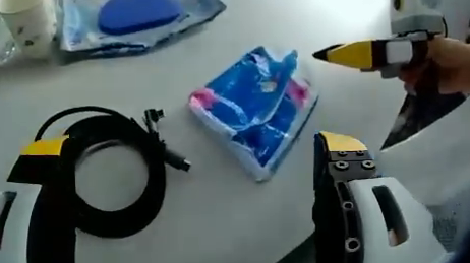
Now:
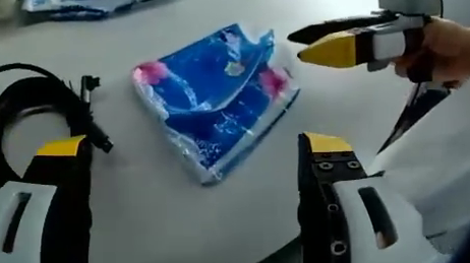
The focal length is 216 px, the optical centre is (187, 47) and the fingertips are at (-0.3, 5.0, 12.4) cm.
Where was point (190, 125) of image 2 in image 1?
[248, 137]
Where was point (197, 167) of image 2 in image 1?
[256, 168]
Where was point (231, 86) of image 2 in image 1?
[269, 101]
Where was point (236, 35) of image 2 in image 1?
[262, 55]
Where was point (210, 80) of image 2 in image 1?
[252, 98]
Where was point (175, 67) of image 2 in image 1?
[221, 91]
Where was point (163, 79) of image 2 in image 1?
[215, 103]
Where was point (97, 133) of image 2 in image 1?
[175, 158]
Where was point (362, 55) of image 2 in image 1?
[377, 60]
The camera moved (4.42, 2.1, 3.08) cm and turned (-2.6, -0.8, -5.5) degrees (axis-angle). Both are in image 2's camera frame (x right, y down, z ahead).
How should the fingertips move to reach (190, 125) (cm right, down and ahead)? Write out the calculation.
Match in image 1: (248, 137)
Lens distortion: too large to triangulate
Depth by eye ≈ 14.1 cm
Right of the camera ≈ 0.2 cm
Down from the camera ≈ 5.3 cm
Offset = (right, down, depth) - fingertips = (0.2, 5.3, 14.1) - (-0.3, 5.0, 12.4) = (0.5, 0.3, 1.7) cm
Between the fingers? no
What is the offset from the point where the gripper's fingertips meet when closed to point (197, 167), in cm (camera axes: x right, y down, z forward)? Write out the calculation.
Match in image 1: (256, 168)
Lens distortion: too large to triangulate
Depth by eye ≈ 13.7 cm
Right of the camera ≈ 0.7 cm
Down from the camera ≈ 8.5 cm
Offset = (right, down, depth) - fingertips = (0.7, 8.5, 13.7) - (-0.3, 5.0, 12.4) = (1.0, 3.5, 1.3) cm
Between the fingers? no
